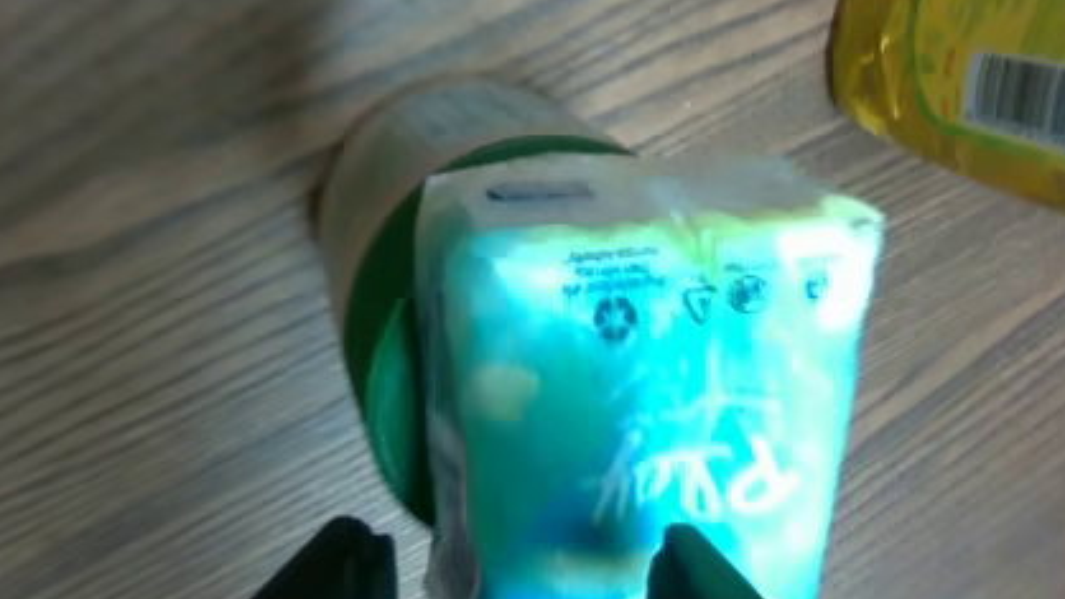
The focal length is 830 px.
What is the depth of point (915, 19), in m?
0.182
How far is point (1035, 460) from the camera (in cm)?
29.4
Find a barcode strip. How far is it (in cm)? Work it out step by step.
Location: (1035, 100)
Endpoints: (1029, 138), (1042, 62)
Size in pixels = √((1042 − 1029)² + (138 − 62)²) = 77 px
Real size ≈ 1.4 cm
Depth = focal length × real size ÷ size in pixels = 830 × 1.4 ÷ 77 = 15.1 cm
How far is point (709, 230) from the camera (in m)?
0.089
